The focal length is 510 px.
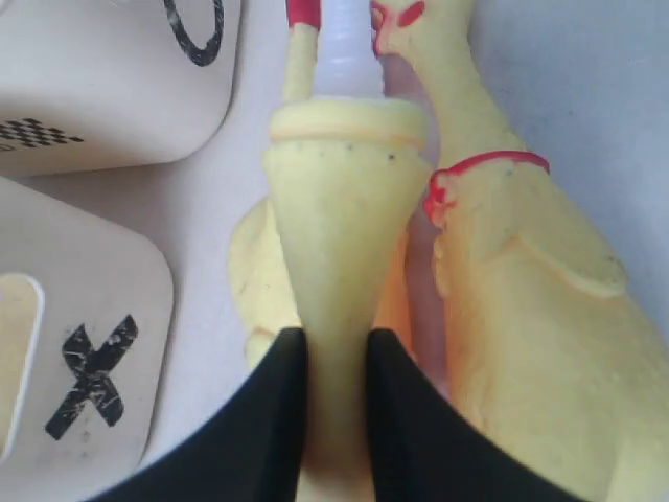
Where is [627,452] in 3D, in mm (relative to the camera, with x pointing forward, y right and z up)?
(143, 81, -62)

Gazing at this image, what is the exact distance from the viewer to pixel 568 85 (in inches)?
9.81

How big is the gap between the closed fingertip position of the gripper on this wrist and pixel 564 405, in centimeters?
7.2

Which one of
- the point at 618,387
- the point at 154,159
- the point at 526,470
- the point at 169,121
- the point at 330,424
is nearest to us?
the point at 526,470

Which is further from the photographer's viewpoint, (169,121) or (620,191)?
(169,121)

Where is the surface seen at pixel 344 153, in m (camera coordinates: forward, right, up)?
(0.116, 0.003, 0.017)

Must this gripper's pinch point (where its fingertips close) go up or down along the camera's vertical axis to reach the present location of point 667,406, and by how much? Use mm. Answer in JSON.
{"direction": "down", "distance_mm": 19}

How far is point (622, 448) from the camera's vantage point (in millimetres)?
143

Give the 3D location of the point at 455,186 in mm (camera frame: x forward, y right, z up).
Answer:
(191, 45, 15)

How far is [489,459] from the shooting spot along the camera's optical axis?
69 mm

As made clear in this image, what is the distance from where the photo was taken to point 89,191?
365 mm

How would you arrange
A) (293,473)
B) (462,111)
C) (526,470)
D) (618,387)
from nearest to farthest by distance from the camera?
1. (526,470)
2. (293,473)
3. (618,387)
4. (462,111)

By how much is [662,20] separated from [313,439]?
9.69 inches

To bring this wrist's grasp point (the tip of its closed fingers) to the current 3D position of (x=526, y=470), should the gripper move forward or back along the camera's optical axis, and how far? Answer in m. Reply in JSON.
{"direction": "back", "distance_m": 0.053}

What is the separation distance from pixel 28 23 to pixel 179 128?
0.326 feet

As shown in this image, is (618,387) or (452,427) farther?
(618,387)

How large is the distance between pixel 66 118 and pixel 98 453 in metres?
0.166

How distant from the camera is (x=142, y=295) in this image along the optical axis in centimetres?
27.7

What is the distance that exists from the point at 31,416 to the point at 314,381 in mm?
165

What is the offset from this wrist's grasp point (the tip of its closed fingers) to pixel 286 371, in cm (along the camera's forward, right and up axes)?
(-2.6, -1.0, 0.6)

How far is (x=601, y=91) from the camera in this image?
0.242 meters

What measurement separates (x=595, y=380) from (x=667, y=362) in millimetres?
29

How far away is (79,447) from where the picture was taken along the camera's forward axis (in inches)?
9.53

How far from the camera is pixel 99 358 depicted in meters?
0.250

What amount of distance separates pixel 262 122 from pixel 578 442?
0.242 m

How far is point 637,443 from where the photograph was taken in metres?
0.144
